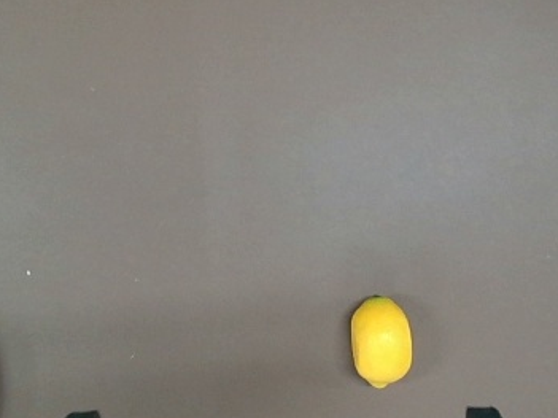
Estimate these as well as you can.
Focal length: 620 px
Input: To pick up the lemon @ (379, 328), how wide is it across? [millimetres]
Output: 59 mm wide.
